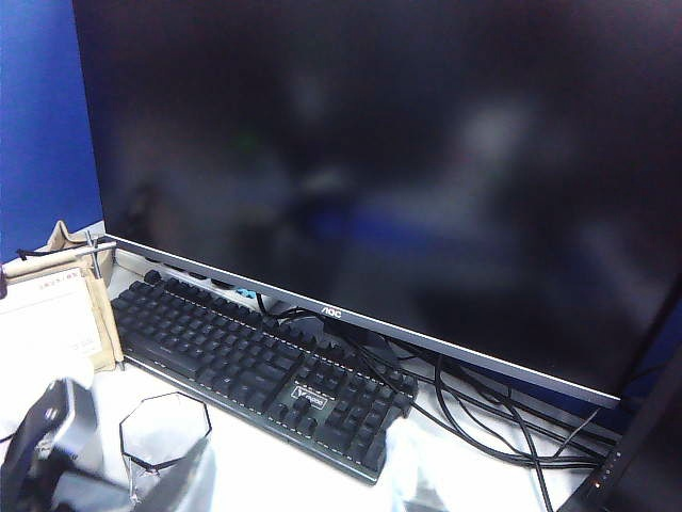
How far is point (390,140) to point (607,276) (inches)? ~9.1 inches
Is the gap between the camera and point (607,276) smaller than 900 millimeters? yes
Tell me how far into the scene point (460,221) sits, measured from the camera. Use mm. ~456 millimeters
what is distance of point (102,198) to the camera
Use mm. ~596 millimeters
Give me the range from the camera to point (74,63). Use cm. ~74.6 centimeters
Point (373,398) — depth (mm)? ~572 millimeters
